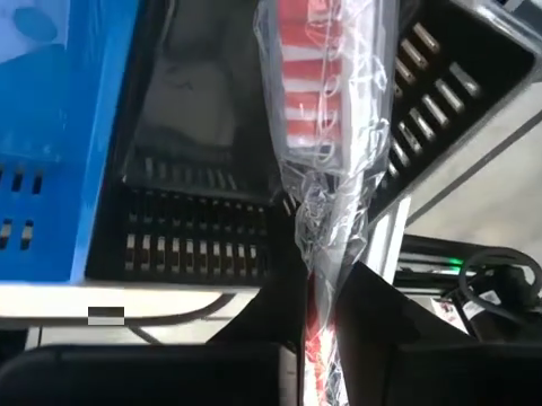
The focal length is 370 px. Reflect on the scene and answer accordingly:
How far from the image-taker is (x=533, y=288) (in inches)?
12.46

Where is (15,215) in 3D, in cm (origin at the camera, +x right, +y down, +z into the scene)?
(-10.2, 0.5, 14.9)

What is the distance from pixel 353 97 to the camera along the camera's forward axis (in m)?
0.077

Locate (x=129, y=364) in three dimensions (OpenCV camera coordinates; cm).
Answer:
(-1.3, 1.5, 3.4)

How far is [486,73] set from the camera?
0.110 meters

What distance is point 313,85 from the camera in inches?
3.09

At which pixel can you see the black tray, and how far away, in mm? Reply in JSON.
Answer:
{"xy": [197, 168], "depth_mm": 193}

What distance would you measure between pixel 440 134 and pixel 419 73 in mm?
24

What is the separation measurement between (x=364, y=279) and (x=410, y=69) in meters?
0.089

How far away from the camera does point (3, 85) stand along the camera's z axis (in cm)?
13.8

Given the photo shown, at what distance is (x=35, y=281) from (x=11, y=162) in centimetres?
5.3

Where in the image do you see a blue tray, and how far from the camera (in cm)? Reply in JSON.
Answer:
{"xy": [5, 135], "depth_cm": 15.2}

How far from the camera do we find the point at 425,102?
130mm

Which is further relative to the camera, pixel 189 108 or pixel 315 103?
pixel 189 108

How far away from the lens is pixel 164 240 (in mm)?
191

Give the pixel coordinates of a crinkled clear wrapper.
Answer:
[323, 102]

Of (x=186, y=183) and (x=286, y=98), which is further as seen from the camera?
(x=186, y=183)

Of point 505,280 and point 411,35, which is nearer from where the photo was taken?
point 411,35

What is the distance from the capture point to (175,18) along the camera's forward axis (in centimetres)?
13.2

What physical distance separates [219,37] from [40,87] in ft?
0.229
